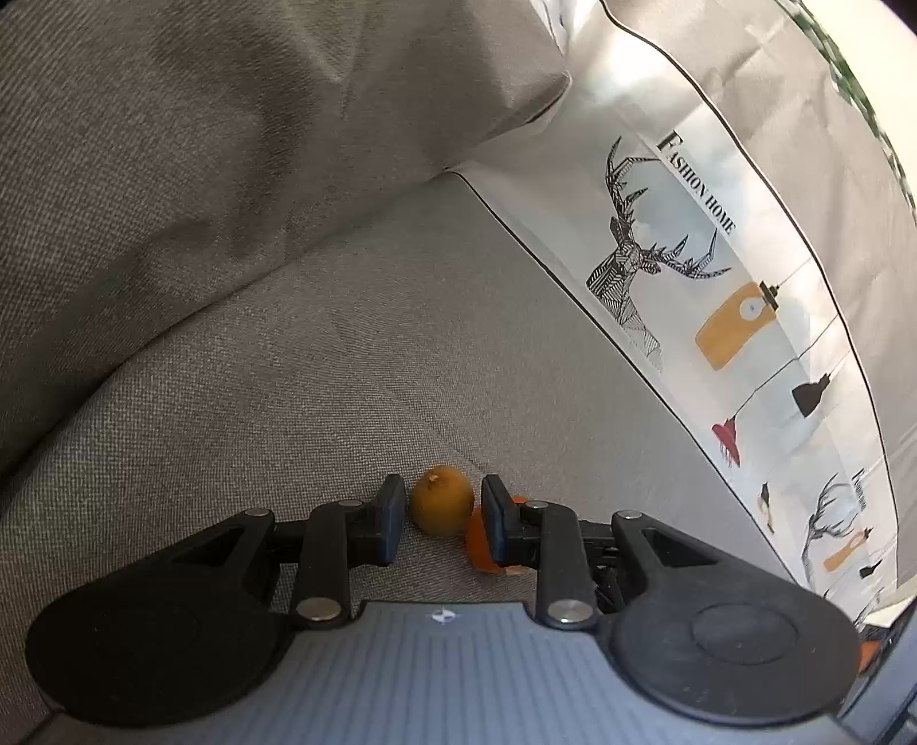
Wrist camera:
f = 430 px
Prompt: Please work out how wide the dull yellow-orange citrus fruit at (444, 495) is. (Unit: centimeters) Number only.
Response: 2.5

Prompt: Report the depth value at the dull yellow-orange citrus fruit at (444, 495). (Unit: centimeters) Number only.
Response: 16.5

